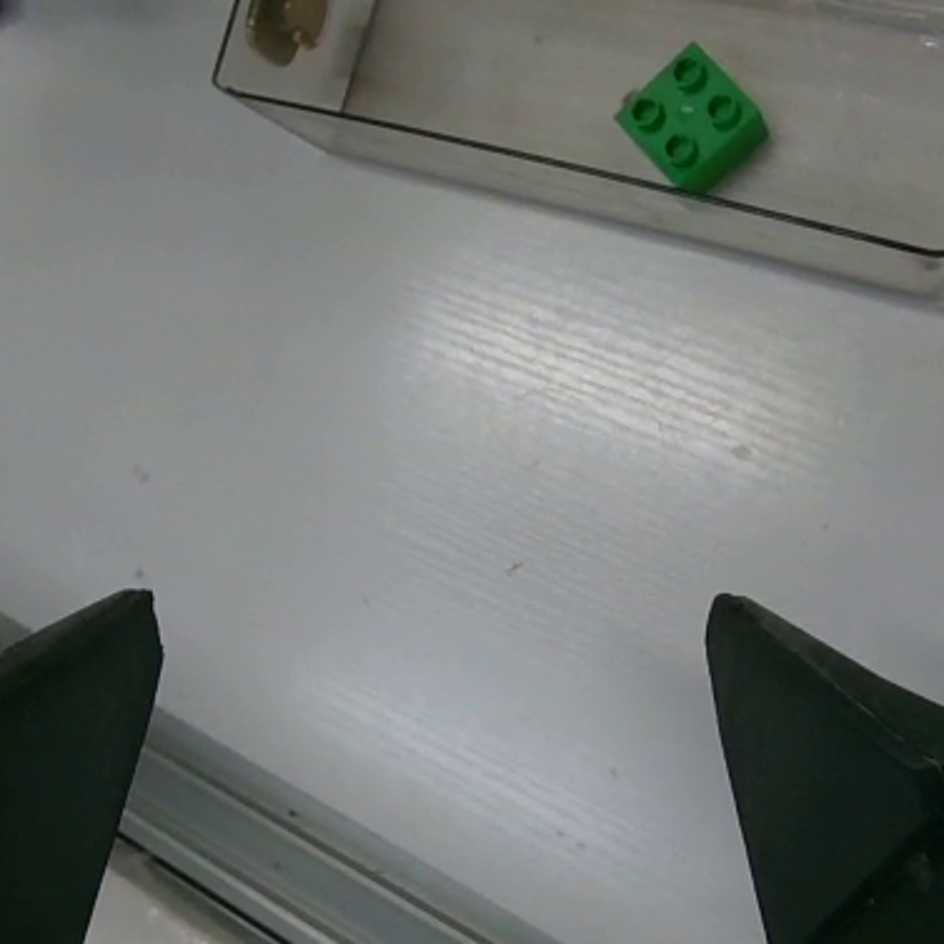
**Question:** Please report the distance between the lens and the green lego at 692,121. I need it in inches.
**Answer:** 11.4 in

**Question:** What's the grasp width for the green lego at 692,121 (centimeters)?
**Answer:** 3.1 cm

